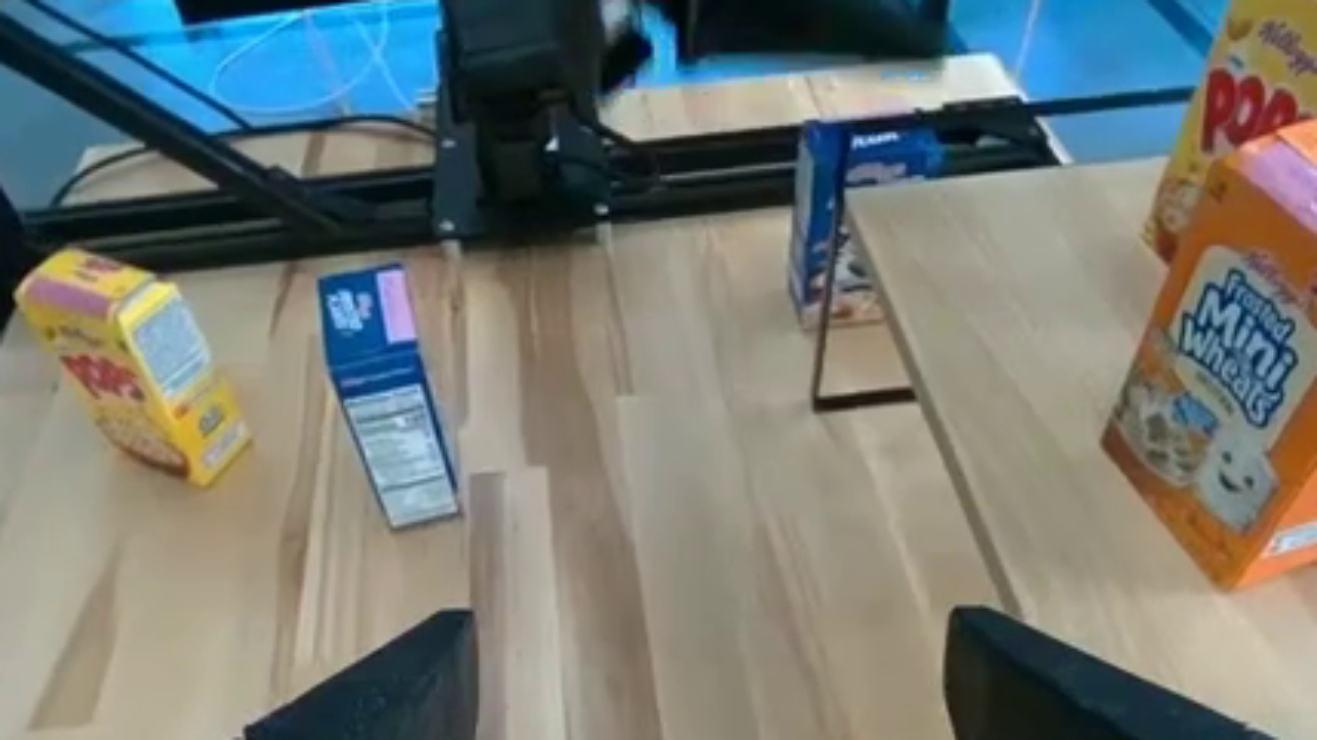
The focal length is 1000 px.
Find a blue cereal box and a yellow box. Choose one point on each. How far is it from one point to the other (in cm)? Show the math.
Blue cereal box: at (376, 363), depth ~ 45.6 cm
Yellow box: at (102, 308), depth ~ 48.0 cm
Gap in the image plane ~ 14.3 cm
Depth gap = 48.0 - 45.6 = 2.4 cm
Total distance = sqrt(gap in the image plane**2 + depth gap**2) = sqrt(14.3**2 + 2.4**2) = 14.5 cm
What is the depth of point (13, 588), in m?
0.530
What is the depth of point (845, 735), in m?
0.452
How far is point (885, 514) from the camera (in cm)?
53.3
